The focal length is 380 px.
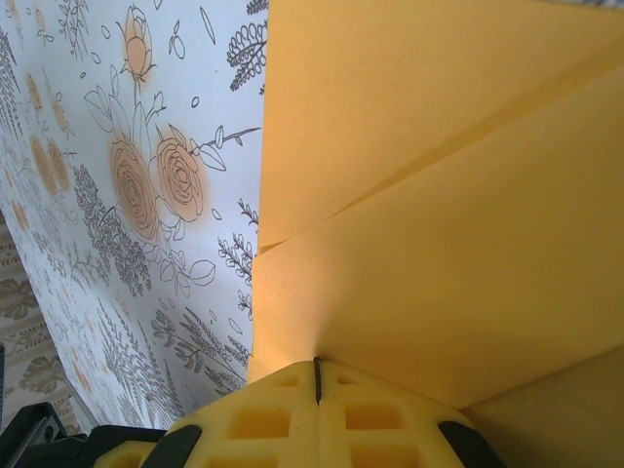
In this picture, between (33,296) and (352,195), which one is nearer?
(352,195)

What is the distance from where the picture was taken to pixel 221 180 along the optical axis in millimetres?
99

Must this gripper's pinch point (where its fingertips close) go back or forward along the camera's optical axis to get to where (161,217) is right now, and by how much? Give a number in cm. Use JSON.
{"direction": "forward", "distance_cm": 4.1}

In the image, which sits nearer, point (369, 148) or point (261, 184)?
point (369, 148)

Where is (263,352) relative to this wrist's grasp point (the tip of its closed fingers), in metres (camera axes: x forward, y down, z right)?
(0.017, -0.001, -0.016)

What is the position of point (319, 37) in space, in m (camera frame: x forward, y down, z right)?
(0.064, -0.033, 0.001)

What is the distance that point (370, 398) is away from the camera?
71 millimetres

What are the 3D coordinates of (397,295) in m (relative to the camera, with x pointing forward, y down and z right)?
(0.070, 0.011, 0.015)

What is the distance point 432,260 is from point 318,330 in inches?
1.44

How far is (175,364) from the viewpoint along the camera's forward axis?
17.6 centimetres

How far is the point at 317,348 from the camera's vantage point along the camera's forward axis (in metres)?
0.091

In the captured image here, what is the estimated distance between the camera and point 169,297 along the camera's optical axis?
154 millimetres

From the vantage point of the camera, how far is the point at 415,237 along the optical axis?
63 mm

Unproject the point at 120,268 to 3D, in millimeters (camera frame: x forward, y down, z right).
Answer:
(191, 18, -98)

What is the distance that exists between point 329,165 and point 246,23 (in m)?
0.033

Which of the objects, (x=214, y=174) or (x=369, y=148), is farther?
(x=214, y=174)

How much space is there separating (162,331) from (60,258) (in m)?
0.187

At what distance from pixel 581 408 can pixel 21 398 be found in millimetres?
785

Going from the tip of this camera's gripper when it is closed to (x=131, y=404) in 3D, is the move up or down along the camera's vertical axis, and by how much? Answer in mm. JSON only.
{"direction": "down", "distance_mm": 93}

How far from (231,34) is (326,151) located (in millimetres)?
34

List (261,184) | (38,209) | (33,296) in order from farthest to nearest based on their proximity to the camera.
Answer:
(33,296)
(38,209)
(261,184)

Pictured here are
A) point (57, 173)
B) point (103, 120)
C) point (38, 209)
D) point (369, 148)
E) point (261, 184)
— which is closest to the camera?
point (369, 148)

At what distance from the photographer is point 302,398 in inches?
2.78

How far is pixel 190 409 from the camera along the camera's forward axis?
0.182 metres

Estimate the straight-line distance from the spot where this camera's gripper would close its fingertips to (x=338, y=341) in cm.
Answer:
1.5

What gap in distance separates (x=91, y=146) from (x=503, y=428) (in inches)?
7.03

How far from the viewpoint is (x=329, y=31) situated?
6.2 cm
